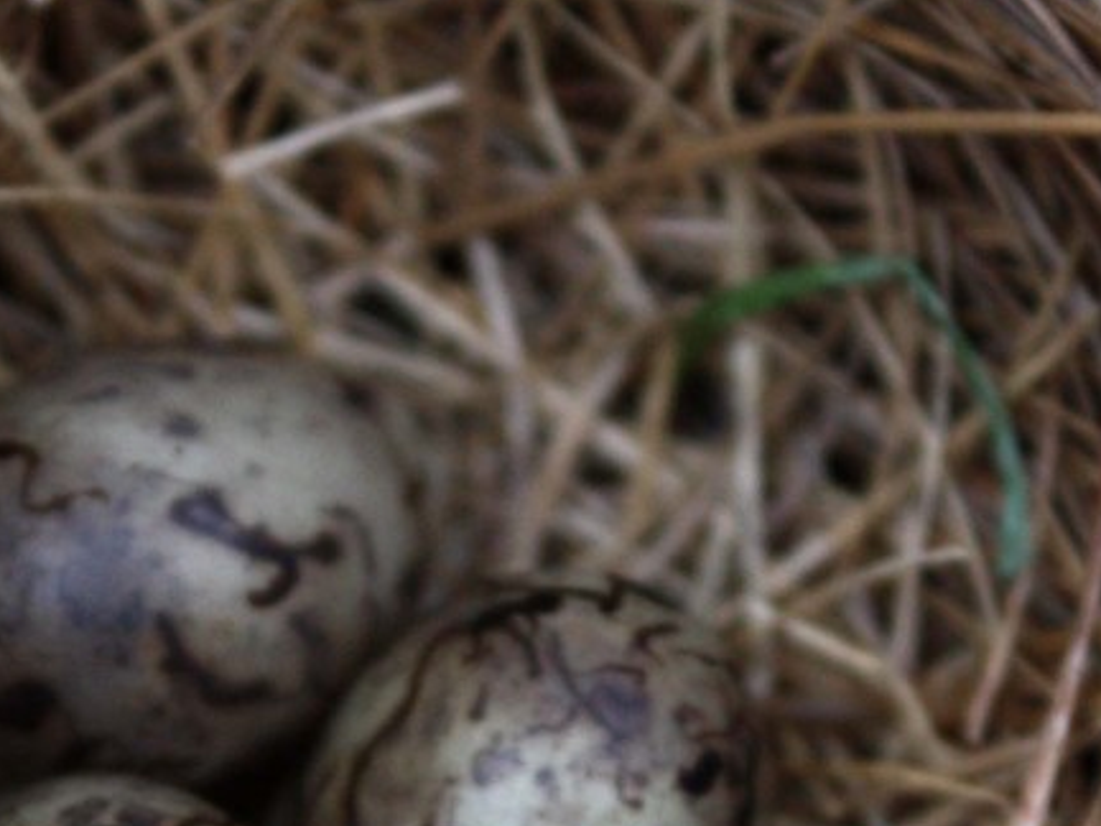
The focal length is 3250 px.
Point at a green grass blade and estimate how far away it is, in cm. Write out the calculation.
Position in the image: (939, 317)
Endpoints: (770, 274), (1033, 506)
Apparent size = √((1033 - 770)² + (506 - 274)²) = 351 px
Actual size ≈ 1.3 cm
Distance = focal length × actual size / apparent size = 3250 × 1.3 / 351 = 12.0 cm
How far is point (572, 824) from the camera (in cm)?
11.2
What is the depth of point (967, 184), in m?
0.122
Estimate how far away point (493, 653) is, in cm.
11.5
